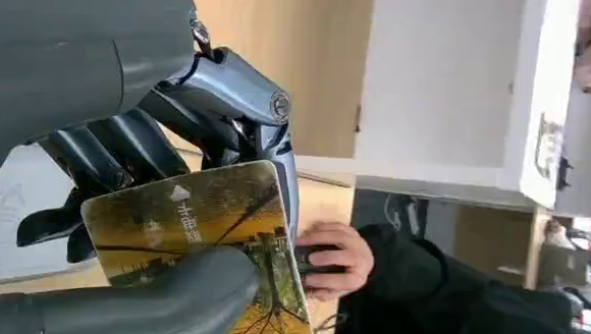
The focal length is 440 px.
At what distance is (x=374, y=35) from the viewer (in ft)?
1.940

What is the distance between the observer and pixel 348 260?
1.888ft

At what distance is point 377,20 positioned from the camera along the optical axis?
593 millimetres

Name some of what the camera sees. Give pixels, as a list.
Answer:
- card (272,328)

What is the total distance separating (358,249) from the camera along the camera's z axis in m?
0.592

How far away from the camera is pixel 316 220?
58.8 centimetres

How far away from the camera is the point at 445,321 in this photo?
0.748m

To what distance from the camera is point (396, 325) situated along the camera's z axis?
797mm
